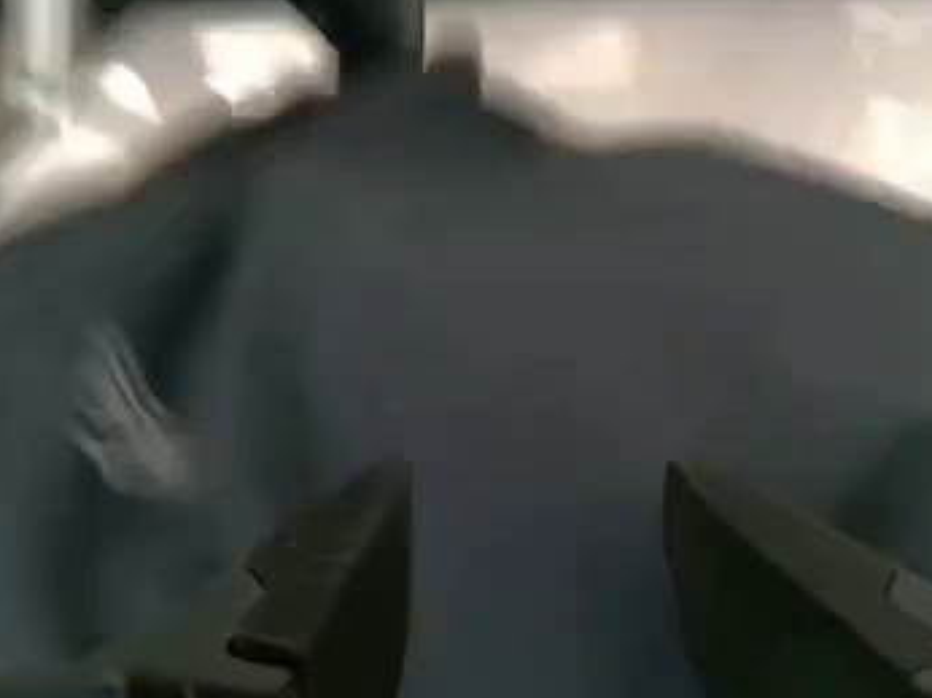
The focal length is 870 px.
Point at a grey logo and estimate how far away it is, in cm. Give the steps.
Position in the image: (133, 437)
Edge pixels: (81, 450), (159, 402)
Size in the image = √((159 − 81)² + (450 − 402)²) = 92 px
Actual size ≈ 2.1 cm
Distance = focal length × actual size / size in the image = 870 × 2.1 / 92 = 19.9 cm
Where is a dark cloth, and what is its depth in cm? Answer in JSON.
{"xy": [491, 303], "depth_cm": 21.7}
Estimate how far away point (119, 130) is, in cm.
41.9
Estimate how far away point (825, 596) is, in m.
0.068
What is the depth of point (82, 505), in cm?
20.0
